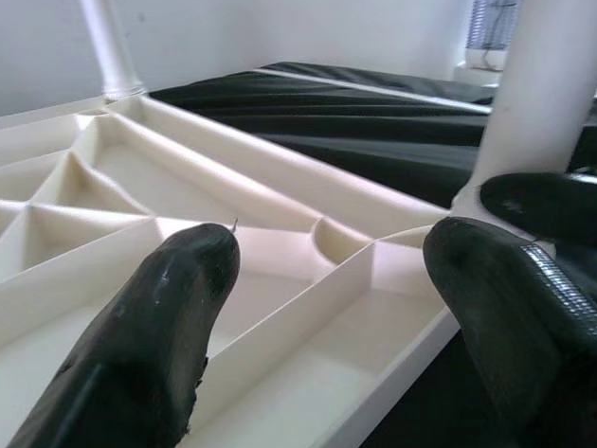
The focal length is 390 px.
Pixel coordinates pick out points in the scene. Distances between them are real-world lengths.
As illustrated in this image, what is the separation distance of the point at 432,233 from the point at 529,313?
0.038m

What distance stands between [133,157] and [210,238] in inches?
13.66

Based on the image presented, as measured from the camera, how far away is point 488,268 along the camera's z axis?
0.241 feet

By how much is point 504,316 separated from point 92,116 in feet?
1.628

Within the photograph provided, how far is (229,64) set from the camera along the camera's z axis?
2.555ft

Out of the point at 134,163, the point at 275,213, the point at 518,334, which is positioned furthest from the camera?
the point at 134,163

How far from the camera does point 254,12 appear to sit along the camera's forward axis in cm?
77.6

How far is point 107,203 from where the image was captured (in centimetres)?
31.6

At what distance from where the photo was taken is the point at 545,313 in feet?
0.198

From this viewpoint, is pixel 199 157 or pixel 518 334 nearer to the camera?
pixel 518 334

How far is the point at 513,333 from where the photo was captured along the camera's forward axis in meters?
0.066

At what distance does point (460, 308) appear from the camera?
86 millimetres

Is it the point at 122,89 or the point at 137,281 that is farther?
the point at 122,89

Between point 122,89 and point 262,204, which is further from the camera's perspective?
point 122,89

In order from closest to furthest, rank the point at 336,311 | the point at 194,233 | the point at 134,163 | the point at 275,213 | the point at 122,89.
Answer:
the point at 194,233
the point at 336,311
the point at 275,213
the point at 134,163
the point at 122,89

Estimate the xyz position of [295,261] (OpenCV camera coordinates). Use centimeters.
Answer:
(-0.2, 2.1, 21.5)

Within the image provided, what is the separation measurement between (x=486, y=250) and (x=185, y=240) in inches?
2.38

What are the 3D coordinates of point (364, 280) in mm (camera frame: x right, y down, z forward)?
(34, 29, 200)

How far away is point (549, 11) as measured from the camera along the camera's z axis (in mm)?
144

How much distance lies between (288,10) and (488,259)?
86.8 centimetres

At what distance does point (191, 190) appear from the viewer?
326mm

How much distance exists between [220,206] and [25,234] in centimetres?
13.0

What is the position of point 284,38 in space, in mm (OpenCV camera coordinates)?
(-29, -395, 824)
